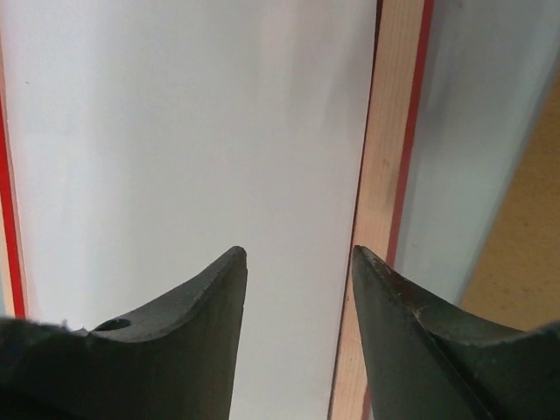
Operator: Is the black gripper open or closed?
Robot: It is open.
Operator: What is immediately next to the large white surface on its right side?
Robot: A light wood-coloured strip with a red side is next to the large white surface.
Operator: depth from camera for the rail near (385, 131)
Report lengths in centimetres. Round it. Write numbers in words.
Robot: Fifteen centimetres.
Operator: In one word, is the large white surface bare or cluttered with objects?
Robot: Bare
